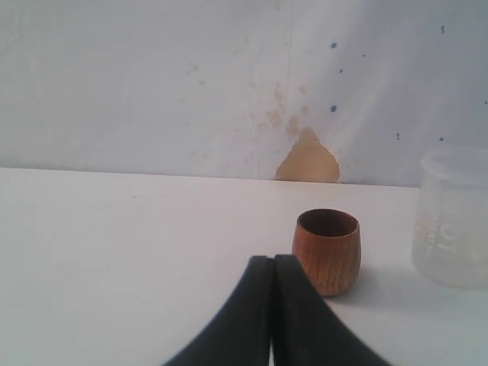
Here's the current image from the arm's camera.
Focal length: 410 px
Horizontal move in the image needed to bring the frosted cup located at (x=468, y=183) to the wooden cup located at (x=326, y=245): left.
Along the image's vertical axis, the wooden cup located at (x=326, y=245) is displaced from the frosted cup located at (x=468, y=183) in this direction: down.
